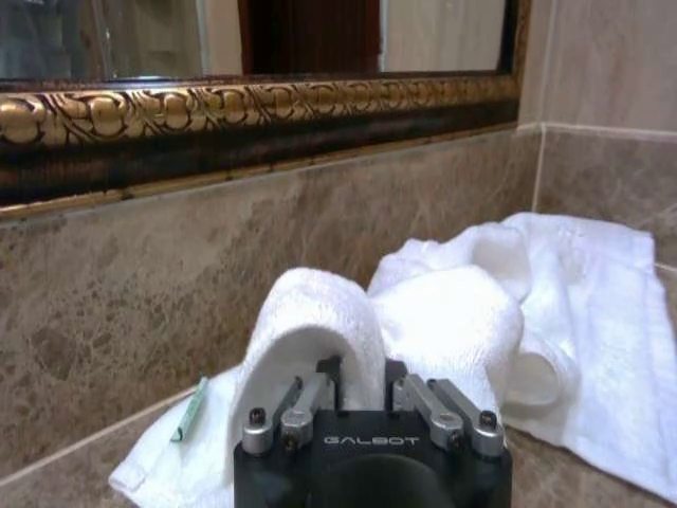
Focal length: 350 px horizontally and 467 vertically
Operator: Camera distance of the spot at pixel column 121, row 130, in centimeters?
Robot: The spot at pixel column 121, row 130 sits about 20.2 centimeters away.
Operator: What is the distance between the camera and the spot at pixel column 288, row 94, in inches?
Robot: Around 10.1 inches.
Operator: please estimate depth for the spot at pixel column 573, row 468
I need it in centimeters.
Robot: The depth is 20.7 centimeters.
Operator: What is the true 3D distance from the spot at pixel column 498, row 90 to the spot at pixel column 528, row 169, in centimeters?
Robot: 13.8 centimeters or so.
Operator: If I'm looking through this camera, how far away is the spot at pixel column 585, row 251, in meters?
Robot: The depth is 0.358 meters.
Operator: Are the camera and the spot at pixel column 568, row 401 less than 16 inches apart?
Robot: Yes.
